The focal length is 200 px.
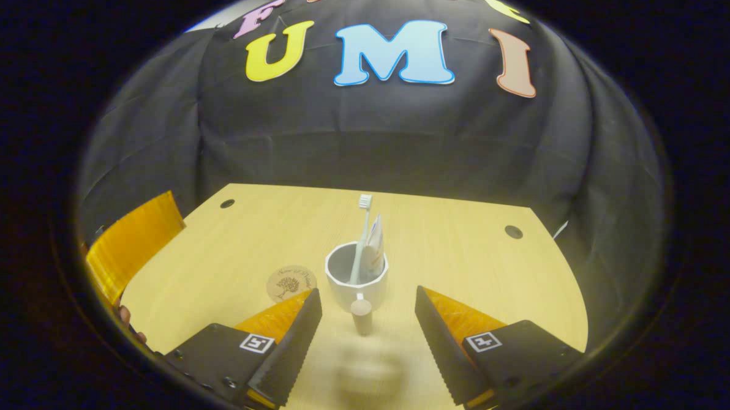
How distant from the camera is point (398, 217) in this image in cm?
46.4

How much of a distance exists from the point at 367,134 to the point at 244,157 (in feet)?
1.85

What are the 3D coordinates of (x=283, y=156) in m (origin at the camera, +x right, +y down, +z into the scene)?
(-0.304, -0.208, 0.664)

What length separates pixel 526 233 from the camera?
1.203 feet

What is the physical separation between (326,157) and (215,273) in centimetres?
50.3

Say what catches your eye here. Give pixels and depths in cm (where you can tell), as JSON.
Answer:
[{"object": "round coaster", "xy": [291, 283], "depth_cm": 27.8}, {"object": "wooden desktop", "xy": [468, 258], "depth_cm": 32.2}, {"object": "white cup", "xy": [357, 290]}, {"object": "short wooden handle", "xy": [361, 315]}, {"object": "toothpaste", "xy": [375, 249]}]

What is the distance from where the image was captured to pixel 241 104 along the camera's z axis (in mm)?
564

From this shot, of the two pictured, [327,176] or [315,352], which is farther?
[327,176]

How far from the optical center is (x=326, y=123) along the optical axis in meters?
0.55

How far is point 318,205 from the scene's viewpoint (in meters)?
0.52

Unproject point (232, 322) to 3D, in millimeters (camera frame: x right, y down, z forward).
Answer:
(-208, 200, 193)

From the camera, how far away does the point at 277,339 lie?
0.224 feet

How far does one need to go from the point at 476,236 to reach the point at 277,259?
0.42m

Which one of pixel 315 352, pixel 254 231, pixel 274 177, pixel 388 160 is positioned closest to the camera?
pixel 315 352

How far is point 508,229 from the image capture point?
388 mm

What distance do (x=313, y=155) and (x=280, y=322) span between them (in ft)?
2.04

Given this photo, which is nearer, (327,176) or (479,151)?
(479,151)

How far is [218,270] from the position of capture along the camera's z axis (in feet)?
0.94
